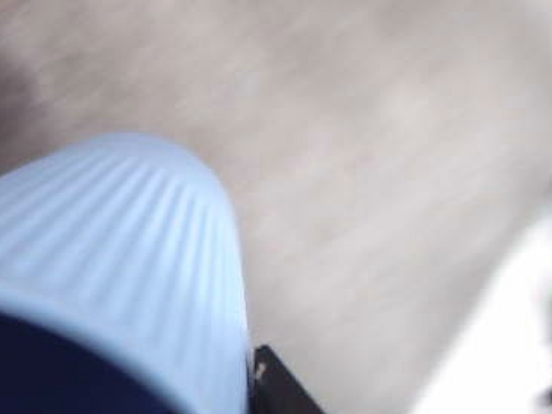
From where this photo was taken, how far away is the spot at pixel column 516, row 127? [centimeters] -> about 49.1 cm
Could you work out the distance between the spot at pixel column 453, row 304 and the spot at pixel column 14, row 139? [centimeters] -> about 27.5 cm
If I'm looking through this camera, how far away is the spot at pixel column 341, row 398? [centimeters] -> about 35.2 cm
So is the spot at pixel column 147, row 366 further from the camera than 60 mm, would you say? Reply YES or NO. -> YES
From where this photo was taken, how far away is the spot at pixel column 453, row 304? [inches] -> about 16.5 in
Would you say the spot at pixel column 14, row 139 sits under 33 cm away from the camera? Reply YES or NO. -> YES
